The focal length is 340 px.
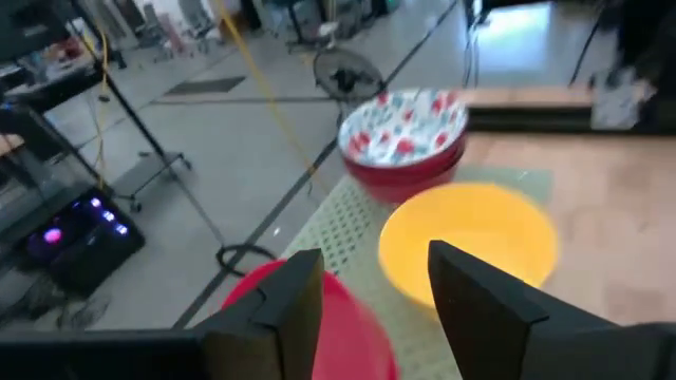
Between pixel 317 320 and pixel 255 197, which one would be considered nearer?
pixel 317 320

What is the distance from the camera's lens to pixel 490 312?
69 millimetres

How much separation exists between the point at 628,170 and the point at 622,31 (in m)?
0.23

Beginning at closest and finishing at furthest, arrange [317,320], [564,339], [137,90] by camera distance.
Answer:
[564,339] < [317,320] < [137,90]

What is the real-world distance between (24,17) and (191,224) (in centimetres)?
141.2

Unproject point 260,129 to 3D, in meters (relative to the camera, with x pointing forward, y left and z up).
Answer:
(2.871, 0.675, 0.538)

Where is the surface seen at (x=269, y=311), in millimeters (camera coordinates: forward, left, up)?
(64, 13, -22)

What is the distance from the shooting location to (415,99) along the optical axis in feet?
1.12

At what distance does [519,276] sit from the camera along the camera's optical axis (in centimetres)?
25.2

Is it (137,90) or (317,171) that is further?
(137,90)

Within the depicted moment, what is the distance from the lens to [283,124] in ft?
9.01

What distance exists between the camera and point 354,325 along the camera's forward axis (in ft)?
0.59

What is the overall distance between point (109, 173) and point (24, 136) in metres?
0.92

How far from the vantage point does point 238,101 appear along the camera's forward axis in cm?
347.7

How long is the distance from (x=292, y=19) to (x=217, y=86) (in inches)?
46.48

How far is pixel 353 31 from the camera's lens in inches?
156.14

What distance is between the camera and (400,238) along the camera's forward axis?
275 mm

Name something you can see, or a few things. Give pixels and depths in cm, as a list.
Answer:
- speckled bowl (407,120): 34.8 cm
- yellow bowl (471,238): 28.8 cm
- red mini bowl (343,327): 18.7 cm
